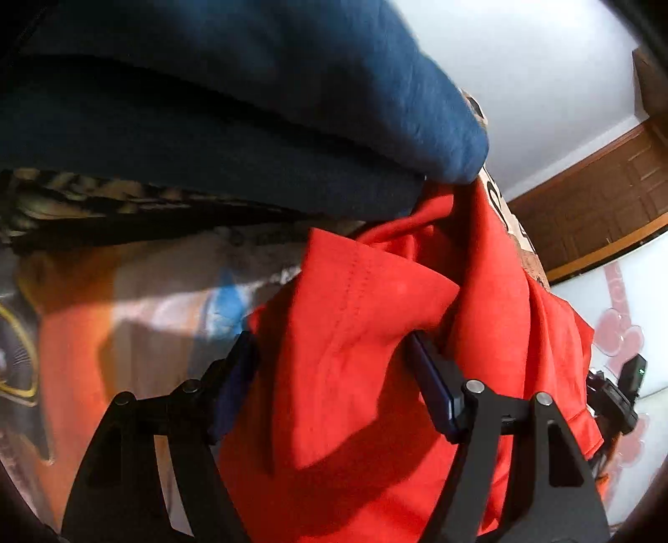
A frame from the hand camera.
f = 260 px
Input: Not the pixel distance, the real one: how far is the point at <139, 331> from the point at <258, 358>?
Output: Just about 7.9 centimeters.
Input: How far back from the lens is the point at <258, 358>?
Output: 9.9 centimeters.
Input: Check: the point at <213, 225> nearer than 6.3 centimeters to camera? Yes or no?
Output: no
